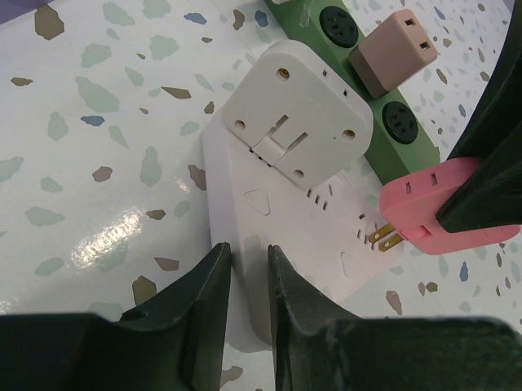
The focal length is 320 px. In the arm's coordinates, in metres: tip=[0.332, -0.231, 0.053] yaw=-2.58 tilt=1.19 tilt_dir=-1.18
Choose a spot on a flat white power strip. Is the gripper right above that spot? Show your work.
Flat white power strip: at (302, 237)
Where the gripper would land: (248, 250)
Error right in the image ≈ 0.032 m
Error up in the image ≈ 0.010 m
Image right, in the arm's axes = (cos(yaw), sin(yaw)) = (cos(-2.58), sin(-2.58)) = (-0.846, -0.533)
Image up, in the arm's axes = (-sin(yaw), cos(yaw)) = (0.533, -0.846)
Move = error right * image right + error up * image up = 0.032 * (-0.846, -0.533) + 0.010 * (0.533, -0.846) = (-0.022, -0.026) m
New position = tip + move = (0.332, -0.231) + (-0.022, -0.026) = (0.310, -0.257) m
Length of the move = sqrt((-0.022)^2 + (-0.026)^2) = 0.034 m
Lined up (within 0.02 m)? 0.034 >= 0.02, so no
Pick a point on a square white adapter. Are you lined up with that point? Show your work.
Square white adapter: at (295, 122)
Where the gripper would land: (248, 250)
Error right in the image ≈ 0.011 m
Error up in the image ≈ 0.057 m
Image right, in the arm's axes = (cos(yaw), sin(yaw)) = (cos(-2.58), sin(-2.58)) = (-0.846, -0.533)
Image up, in the arm's axes = (-sin(yaw), cos(yaw)) = (0.533, -0.846)
Move = error right * image right + error up * image up = 0.011 * (-0.846, -0.533) + 0.057 * (0.533, -0.846) = (0.021, -0.054) m
New position = tip + move = (0.332, -0.231) + (0.021, -0.054) = (0.353, -0.285) m
Length of the move = sqrt(0.021^2 + (-0.054)^2) = 0.058 m
Lined up (within 0.02 m)? 0.058 >= 0.02, so no
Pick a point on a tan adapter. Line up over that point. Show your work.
Tan adapter: at (397, 53)
Where the gripper would land: (248, 250)
Error right in the image ≈ 0.094 m
Error up in the image ≈ 0.133 m
Image right, in the arm's axes = (cos(yaw), sin(yaw)) = (cos(-2.58), sin(-2.58)) = (-0.846, -0.533)
Image up, in the arm's axes = (-sin(yaw), cos(yaw)) = (0.533, -0.846)
Move = error right * image right + error up * image up = 0.094 * (-0.846, -0.533) + 0.133 * (0.533, -0.846) = (-0.009, -0.163) m
New position = tip + move = (0.332, -0.231) + (-0.009, -0.163) = (0.323, -0.394) m
Length of the move = sqrt((-0.009)^2 + (-0.163)^2) = 0.163 m
Already lined up (within 0.02 m)? 0.163 >= 0.02, so no
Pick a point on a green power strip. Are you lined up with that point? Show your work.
Green power strip: at (400, 134)
Where the gripper would land: (248, 250)
Error right in the image ≈ 0.129 m
Error up in the image ≈ 0.101 m
Image right, in the arm's axes = (cos(yaw), sin(yaw)) = (cos(-2.58), sin(-2.58)) = (-0.846, -0.533)
Image up, in the arm's axes = (-sin(yaw), cos(yaw)) = (0.533, -0.846)
Move = error right * image right + error up * image up = 0.129 * (-0.846, -0.533) + 0.101 * (0.533, -0.846) = (-0.055, -0.154) m
New position = tip + move = (0.332, -0.231) + (-0.055, -0.154) = (0.277, -0.385) m
Length of the move = sqrt((-0.055)^2 + (-0.154)^2) = 0.164 m
Lined up (within 0.02 m)? 0.164 >= 0.02, so no
